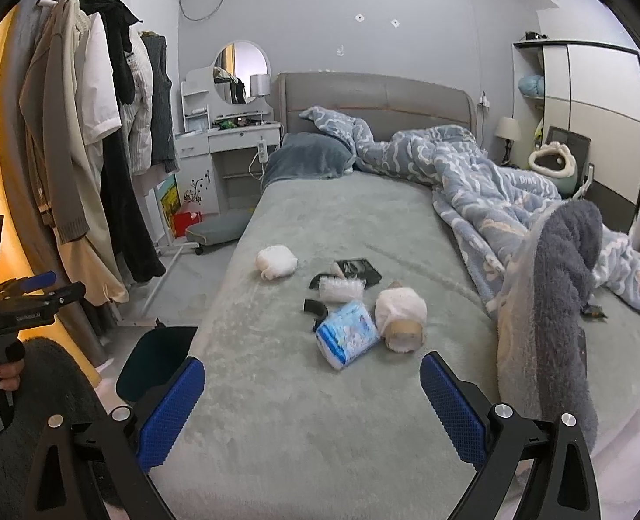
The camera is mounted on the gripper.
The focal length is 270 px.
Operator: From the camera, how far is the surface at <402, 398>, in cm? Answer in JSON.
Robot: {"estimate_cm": 24.8}
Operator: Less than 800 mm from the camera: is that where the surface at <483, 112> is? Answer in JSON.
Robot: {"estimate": false}
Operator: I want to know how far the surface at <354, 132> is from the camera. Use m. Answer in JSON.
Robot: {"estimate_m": 1.383}
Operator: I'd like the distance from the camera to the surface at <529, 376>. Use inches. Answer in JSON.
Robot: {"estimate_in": 6.6}
